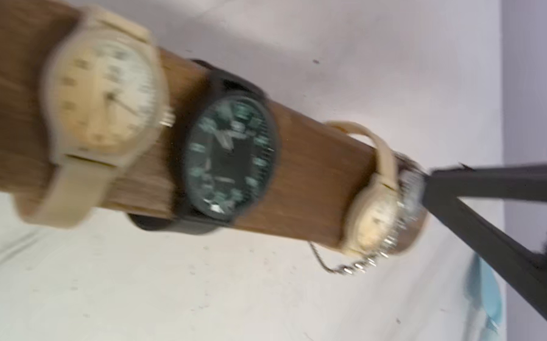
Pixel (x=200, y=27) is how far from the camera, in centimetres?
24 cm.
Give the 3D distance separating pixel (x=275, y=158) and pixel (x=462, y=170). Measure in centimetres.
11 cm.
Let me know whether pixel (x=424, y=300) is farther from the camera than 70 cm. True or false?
False.
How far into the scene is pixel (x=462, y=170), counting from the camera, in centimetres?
21 cm.
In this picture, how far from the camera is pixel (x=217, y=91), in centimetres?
13 cm.
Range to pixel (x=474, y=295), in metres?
0.55 m.
